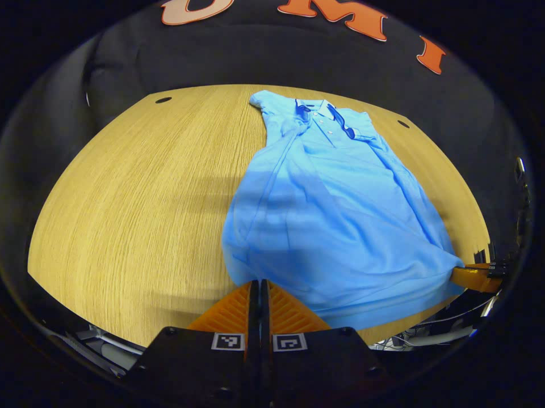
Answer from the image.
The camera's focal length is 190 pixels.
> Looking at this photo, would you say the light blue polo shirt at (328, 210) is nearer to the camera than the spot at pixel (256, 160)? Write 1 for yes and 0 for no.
1
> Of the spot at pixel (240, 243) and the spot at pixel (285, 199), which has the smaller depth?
The spot at pixel (240, 243).
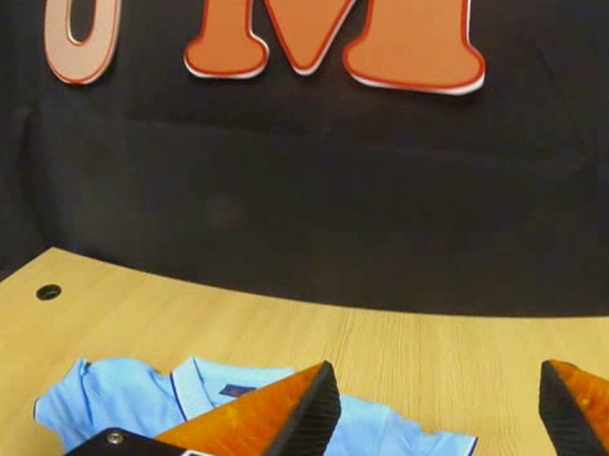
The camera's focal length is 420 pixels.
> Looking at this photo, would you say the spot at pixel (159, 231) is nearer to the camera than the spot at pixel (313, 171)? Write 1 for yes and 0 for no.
0
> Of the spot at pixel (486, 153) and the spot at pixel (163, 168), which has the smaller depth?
The spot at pixel (486, 153).
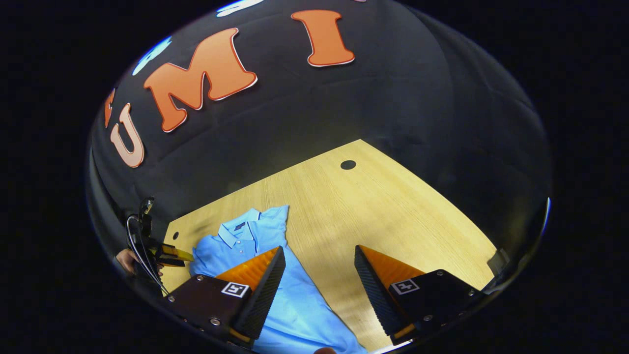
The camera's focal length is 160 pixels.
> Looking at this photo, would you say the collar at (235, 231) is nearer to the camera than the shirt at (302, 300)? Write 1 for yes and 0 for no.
0
